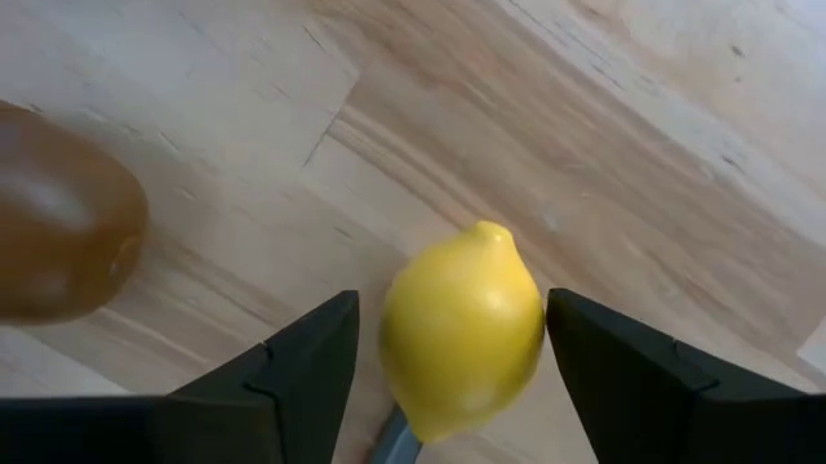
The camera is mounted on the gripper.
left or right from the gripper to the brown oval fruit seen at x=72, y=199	left
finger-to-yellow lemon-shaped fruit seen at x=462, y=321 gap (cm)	1.5
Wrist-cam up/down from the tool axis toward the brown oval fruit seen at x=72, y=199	up
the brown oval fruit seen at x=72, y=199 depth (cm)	9.4
